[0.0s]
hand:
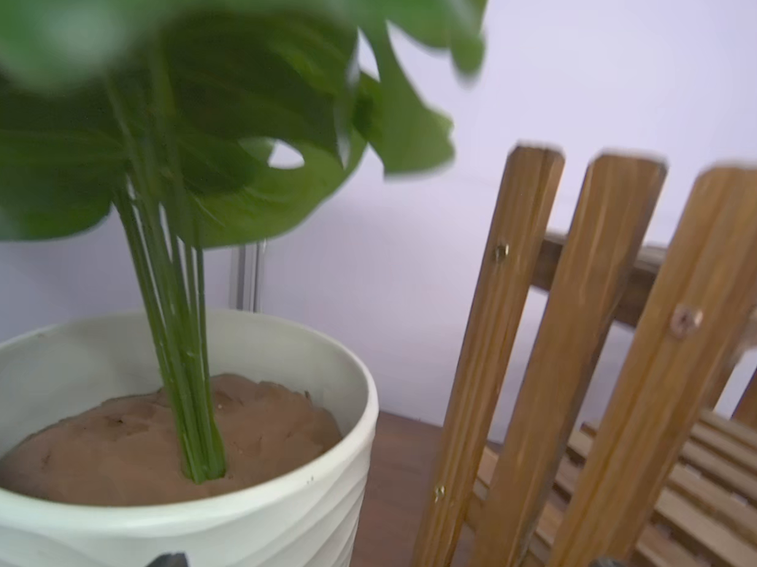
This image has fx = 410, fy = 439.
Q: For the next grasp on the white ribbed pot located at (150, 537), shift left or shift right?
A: left
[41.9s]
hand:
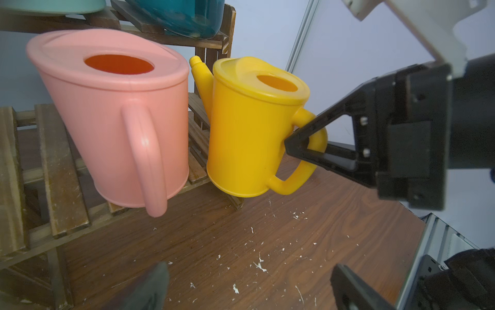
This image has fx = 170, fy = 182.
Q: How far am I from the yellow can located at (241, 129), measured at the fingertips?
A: about 11.1 cm
